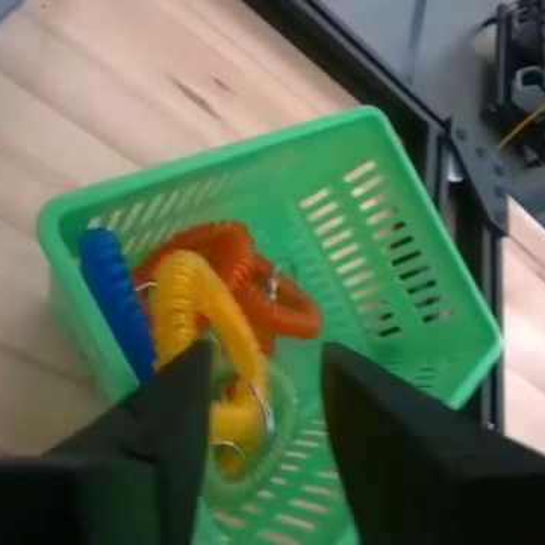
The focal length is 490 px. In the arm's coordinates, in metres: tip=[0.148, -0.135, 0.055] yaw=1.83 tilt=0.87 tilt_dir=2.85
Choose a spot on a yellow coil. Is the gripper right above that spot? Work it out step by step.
Yellow coil: at (191, 294)
Spot straight below the gripper: (139, 394)
Error right in the image ≈ -0.008 m (measured parallel to the ground, though from here the point appears right of the landing spot)
Error up in the image ≈ 0.021 m
Image right, in the arm's axes = (cos(yaw), sin(yaw)) = (cos(1.83), sin(1.83)) = (-0.256, 0.967)
Image up, in the arm's axes = (-sin(yaw), cos(yaw)) = (-0.967, -0.256)
Move = error right × image right + error up × image up = -0.008 × (-0.256, 0.967) + 0.021 × (-0.967, -0.256) = (-0.018, -0.013) m
Goal = tip + move = (0.148, -0.135) + (-0.018, -0.013) = (0.130, -0.148) m
Length of the move = √((-0.018)² + (-0.013)²) = 0.022 m
Lined up (within 0.02 m)? 0.022 ≥ 0.02, so no
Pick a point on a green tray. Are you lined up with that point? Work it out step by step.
Green tray: at (318, 182)
Spot straight below the gripper: (139, 394)
Error right in the image ≈ 0.068 m
Error up in the image ≈ 0.094 m
Image right, in the arm's axes = (cos(yaw), sin(yaw)) = (cos(1.83), sin(1.83)) = (-0.256, 0.967)
Image up, in the arm's axes = (-sin(yaw), cos(yaw)) = (-0.967, -0.256)
Move = error right × image right + error up × image up = 0.068 × (-0.256, 0.967) + 0.094 × (-0.967, -0.256) = (-0.108, 0.042) m
Goal = tip + move = (0.148, -0.135) + (-0.108, 0.042) = (0.040, -0.093) m
Length of the move = √((-0.108)² + 0.042²) = 0.116 m
Lined up (within 0.02 m)? 0.116 ≥ 0.02, so no
